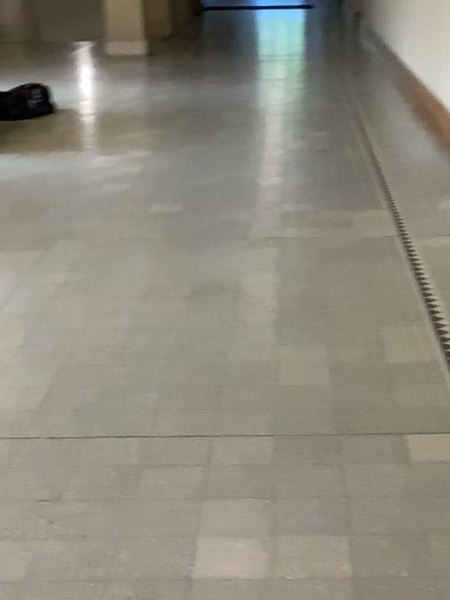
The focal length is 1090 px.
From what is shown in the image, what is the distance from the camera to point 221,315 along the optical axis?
4.51 m

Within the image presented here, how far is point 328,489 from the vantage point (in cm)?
313

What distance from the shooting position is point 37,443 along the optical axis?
346cm

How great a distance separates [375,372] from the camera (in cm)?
394

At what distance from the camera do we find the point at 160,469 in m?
3.28

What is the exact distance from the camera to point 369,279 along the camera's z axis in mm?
4900

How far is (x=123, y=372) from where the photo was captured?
13.1 ft
